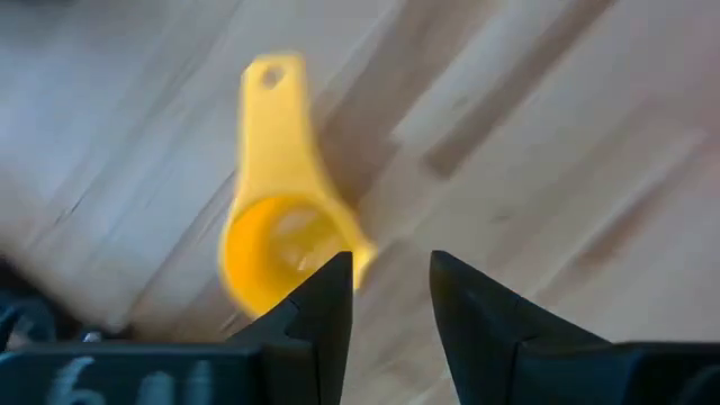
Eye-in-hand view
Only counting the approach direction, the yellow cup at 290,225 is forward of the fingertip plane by 10.7 cm.
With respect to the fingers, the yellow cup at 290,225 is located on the left.
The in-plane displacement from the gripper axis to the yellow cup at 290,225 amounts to 5.4 cm to the left and 3.1 cm down.
